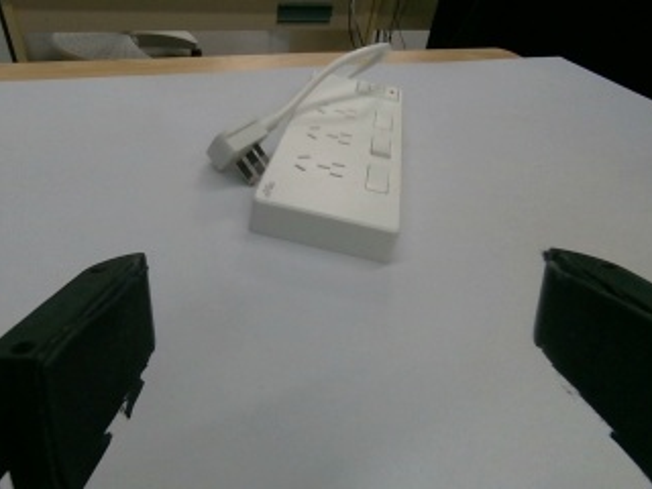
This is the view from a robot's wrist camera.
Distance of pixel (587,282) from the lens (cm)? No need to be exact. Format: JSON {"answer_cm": 8}
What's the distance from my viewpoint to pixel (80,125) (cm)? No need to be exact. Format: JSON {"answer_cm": 32}
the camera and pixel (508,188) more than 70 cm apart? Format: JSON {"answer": false}
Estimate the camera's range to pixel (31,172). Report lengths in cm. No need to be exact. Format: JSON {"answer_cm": 27}
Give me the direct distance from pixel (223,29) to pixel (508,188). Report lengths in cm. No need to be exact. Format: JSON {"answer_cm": 142}
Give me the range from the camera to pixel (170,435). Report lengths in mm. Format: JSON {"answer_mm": 168}
